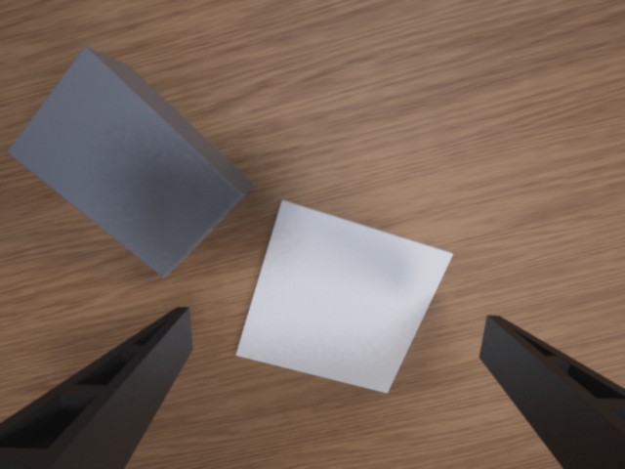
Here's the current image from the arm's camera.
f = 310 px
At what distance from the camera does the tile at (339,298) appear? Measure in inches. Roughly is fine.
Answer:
5
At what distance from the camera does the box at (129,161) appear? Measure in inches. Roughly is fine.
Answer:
4
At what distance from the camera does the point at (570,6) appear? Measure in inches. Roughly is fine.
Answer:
4
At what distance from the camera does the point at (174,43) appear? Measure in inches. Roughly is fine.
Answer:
4
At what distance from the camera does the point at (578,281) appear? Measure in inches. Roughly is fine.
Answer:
6
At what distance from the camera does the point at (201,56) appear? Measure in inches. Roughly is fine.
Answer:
4
